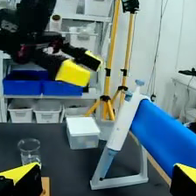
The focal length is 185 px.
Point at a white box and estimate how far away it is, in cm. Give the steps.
Pixel: (84, 131)
Edge pixels: (66, 132), (100, 132)
Size in the image = 100 - 66 = 34 px
Real size ≈ 11.3 cm
Depth = focal length · real size / size in the image = 185 · 11.3 / 34 = 61.5 cm
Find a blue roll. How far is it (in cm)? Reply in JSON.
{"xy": [178, 143], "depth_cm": 23.1}
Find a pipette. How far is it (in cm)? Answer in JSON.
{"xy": [119, 128], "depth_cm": 35.0}
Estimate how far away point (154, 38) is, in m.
2.51
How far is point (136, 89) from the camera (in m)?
0.34
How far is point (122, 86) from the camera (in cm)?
213.3
